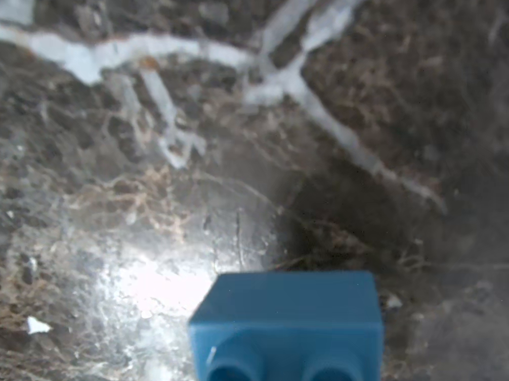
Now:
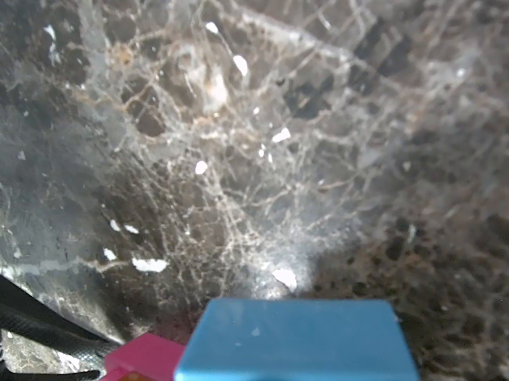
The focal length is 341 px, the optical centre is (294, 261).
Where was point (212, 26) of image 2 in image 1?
out of view
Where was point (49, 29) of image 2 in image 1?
out of view
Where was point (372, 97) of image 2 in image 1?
out of view
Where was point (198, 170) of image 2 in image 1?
out of view
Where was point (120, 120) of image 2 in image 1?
out of view
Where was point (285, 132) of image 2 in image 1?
out of view
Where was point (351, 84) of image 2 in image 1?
out of view
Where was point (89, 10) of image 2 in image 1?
out of view
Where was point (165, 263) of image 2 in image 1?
out of view
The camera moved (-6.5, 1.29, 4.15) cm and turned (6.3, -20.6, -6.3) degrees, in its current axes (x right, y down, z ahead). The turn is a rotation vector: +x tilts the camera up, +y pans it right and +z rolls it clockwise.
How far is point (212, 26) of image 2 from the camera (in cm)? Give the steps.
Match in image 1: out of view, so can't triangulate
Estimated depth: about 8.9 cm
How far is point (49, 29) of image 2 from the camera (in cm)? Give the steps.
Match in image 1: out of view, so can't triangulate
Estimated depth: about 11.8 cm
